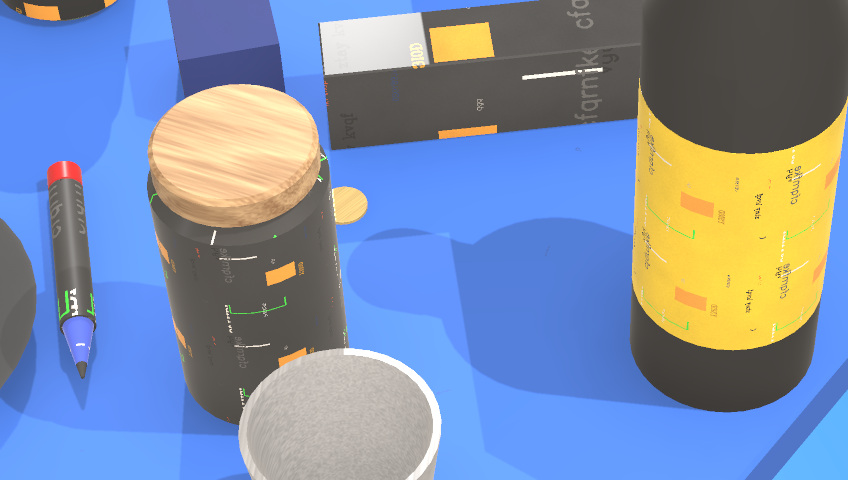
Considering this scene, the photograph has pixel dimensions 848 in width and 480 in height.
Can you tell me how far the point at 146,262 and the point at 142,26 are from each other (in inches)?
5.98

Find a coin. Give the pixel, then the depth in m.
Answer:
(348, 205), 0.982 m

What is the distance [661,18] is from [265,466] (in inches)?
8.69

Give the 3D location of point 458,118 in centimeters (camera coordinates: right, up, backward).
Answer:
(1.5, 5.5, -100.0)

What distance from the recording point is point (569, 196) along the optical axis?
3.222ft

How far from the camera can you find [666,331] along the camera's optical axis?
2.879 feet

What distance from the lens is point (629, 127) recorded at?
1.01 meters

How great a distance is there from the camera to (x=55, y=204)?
0.97m

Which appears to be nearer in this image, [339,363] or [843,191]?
[339,363]

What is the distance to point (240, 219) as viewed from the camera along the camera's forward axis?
2.654ft

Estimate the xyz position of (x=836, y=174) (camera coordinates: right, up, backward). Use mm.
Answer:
(154, 24, -829)

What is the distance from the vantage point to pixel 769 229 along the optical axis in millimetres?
818

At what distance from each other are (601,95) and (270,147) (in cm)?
22.6

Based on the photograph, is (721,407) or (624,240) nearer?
(721,407)

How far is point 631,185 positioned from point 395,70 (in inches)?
4.57

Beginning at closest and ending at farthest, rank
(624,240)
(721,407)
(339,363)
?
(339,363) → (721,407) → (624,240)

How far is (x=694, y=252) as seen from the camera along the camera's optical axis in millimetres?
833

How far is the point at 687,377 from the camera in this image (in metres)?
0.89

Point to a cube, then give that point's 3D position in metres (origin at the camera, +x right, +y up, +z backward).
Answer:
(226, 44), at (-0.088, 0.087, -0.991)
